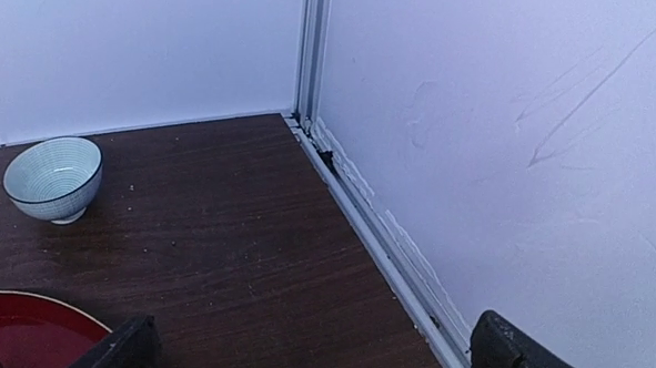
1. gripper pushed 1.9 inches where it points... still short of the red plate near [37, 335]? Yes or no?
yes
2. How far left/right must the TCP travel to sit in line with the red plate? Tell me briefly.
8.5 inches left or so.
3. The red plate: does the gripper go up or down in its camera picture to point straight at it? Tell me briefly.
Should be down.
